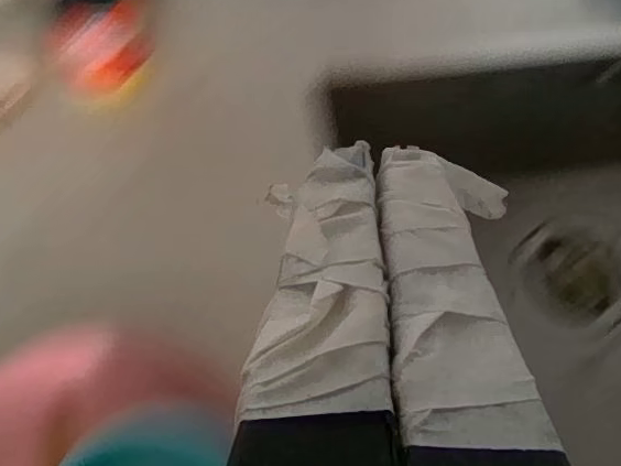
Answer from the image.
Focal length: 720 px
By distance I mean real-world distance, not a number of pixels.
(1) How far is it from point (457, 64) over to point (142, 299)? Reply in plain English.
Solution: About 286 millimeters apart.
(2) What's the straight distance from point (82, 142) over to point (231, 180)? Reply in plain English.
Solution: They're about 108 millimeters apart.
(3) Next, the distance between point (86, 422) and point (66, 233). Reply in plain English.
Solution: The distance is about 124 millimeters.
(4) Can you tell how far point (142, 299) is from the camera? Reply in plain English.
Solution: Roughly 450 millimeters.
